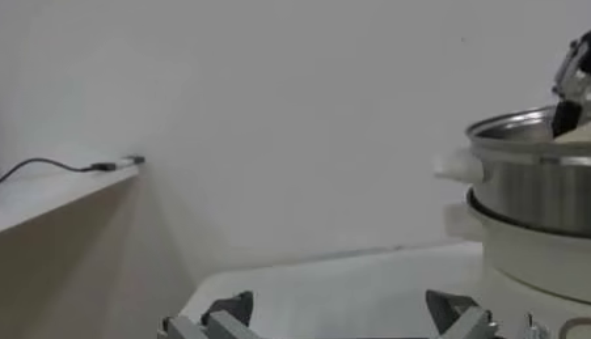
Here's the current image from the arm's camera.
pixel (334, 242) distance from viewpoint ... 73 centimeters
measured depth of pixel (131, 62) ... 72 centimeters
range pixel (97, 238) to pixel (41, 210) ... 29 centimeters
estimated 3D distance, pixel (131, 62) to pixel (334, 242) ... 45 centimeters
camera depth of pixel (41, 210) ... 51 centimeters
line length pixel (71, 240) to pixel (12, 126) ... 22 centimeters
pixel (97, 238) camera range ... 79 centimeters
